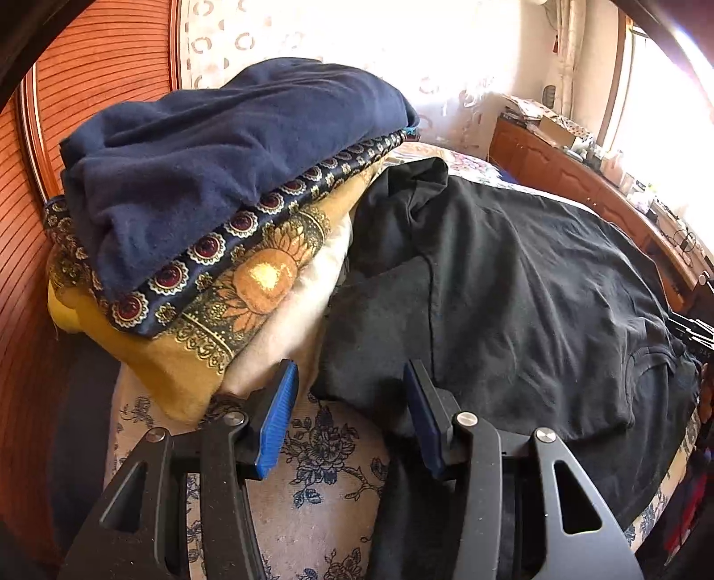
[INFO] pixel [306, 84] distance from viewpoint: 129 millimeters
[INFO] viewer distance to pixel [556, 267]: 208 millimeters
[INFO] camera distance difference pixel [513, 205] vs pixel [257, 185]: 170 millimeters
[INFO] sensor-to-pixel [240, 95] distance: 119 millimeters
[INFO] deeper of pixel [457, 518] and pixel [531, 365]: Pixel [531, 365]
